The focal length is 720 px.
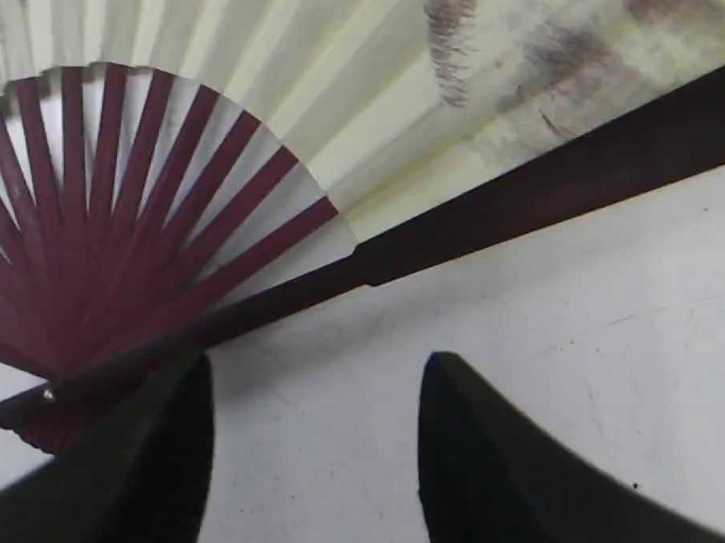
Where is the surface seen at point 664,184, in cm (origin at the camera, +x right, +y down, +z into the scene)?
(8.0, -2.3, 19.6)

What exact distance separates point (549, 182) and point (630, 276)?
3.7 cm

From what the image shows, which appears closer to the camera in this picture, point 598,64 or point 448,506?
point 448,506

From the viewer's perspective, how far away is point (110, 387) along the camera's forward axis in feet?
0.75

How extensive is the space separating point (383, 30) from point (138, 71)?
0.296 ft

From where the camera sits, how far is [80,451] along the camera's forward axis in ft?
0.27

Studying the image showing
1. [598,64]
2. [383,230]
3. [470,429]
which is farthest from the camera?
[383,230]

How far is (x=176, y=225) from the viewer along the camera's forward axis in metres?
0.23

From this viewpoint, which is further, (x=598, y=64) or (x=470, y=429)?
(x=598, y=64)

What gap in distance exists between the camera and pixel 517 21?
0.638 feet

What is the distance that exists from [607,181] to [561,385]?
61 mm

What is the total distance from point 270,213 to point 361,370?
0.191 ft

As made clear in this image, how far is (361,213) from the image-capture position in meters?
0.22

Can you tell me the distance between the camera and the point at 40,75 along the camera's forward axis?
0.831 ft

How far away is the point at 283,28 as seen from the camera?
0.22 meters

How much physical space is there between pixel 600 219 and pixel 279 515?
13.9 centimetres

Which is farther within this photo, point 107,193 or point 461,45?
point 107,193

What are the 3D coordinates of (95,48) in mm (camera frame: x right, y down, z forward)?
(-94, -78, 244)

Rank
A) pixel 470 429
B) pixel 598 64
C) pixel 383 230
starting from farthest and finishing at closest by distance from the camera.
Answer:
pixel 383 230, pixel 598 64, pixel 470 429

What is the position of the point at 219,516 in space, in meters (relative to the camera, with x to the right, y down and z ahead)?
(-0.049, 0.083, 0.248)

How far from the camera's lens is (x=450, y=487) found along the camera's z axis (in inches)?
3.93

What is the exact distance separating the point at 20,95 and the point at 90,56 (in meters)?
0.03

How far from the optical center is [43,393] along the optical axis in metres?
0.23
